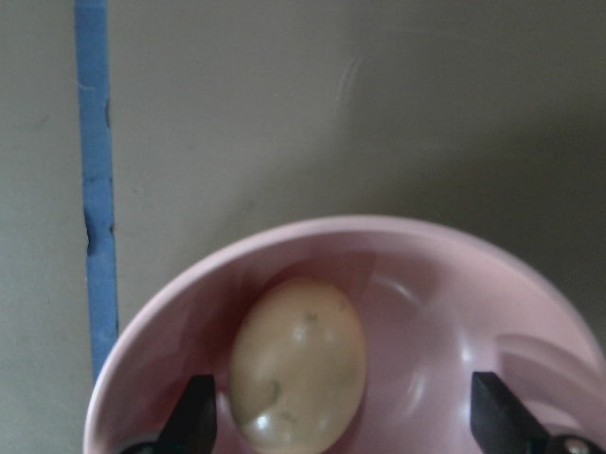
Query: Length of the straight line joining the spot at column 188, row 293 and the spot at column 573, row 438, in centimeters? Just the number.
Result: 9.8
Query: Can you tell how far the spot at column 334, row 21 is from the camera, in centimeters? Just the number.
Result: 13.8
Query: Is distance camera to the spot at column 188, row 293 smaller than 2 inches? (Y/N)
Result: N
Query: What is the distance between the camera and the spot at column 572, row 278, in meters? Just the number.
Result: 0.159
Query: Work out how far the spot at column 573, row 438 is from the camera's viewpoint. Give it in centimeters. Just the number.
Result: 10.3
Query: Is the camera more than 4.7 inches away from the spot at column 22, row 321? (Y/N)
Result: Y
